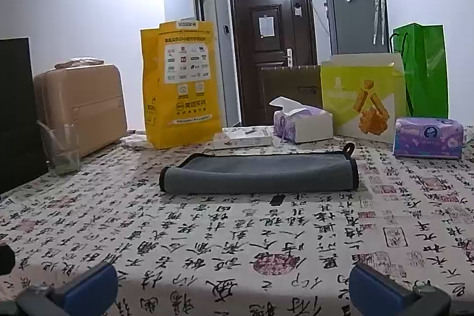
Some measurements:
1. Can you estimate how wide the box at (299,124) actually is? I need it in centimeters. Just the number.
9
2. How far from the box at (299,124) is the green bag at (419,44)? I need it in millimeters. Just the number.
344
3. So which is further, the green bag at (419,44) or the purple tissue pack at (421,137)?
green bag
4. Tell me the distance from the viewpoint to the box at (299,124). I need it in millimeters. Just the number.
782
